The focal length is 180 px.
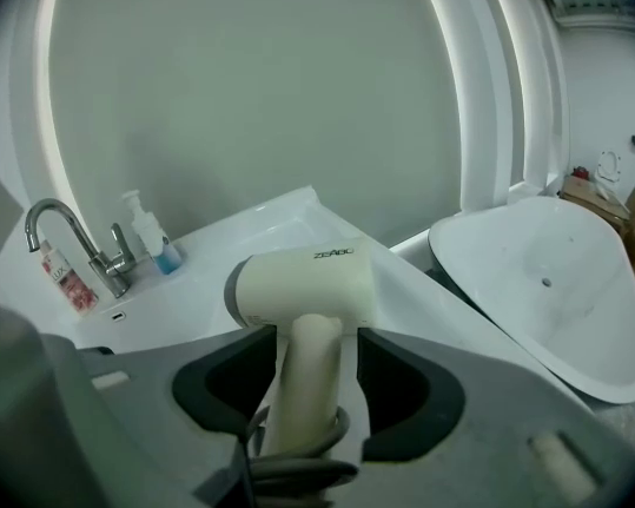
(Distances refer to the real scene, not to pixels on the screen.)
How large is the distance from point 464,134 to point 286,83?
72.7 cm

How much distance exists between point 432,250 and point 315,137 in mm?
416

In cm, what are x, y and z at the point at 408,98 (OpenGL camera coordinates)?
(30.5, 51.6, -43.5)

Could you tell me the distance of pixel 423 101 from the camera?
1.475ft

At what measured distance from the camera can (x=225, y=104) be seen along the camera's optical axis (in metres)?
0.340

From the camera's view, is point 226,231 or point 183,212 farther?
point 183,212

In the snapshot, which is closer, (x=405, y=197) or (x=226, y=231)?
(x=226, y=231)

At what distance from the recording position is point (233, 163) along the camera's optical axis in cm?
41.7

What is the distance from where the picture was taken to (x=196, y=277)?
0.931 feet

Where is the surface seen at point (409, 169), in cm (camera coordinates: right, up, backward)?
(33.2, 30.3, -56.0)

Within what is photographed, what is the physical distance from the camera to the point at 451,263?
28.5 cm

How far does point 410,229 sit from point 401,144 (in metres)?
0.335

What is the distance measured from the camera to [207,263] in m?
0.308

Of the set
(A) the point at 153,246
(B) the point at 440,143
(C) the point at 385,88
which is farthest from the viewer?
(B) the point at 440,143

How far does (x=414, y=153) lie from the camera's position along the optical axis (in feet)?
1.759

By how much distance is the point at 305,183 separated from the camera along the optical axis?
494 mm

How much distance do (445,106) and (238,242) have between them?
2.833 feet

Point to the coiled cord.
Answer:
(293, 463)
